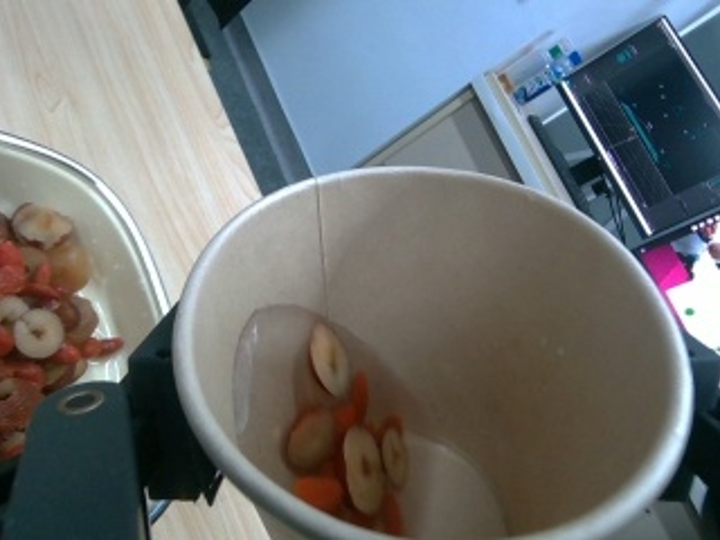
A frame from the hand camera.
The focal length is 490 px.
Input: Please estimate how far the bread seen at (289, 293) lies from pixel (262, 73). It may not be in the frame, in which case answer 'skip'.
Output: skip
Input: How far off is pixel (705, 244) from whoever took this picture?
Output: 4.8 ft
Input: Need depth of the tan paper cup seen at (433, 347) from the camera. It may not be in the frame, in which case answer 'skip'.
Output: 0.4 ft
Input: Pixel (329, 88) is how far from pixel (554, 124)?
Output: 2.7 ft
